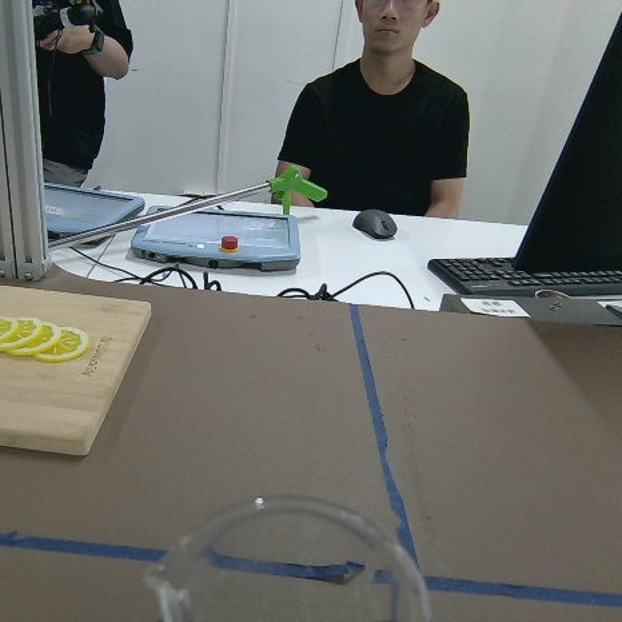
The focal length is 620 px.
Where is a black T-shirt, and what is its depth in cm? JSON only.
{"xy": [374, 147], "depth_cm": 160.4}
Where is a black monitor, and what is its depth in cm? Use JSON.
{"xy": [593, 219], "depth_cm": 76.2}
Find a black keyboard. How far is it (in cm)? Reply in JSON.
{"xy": [486, 276], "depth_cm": 106.4}
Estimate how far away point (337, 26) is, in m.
2.33
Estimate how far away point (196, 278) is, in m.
1.01
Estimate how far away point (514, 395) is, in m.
0.60
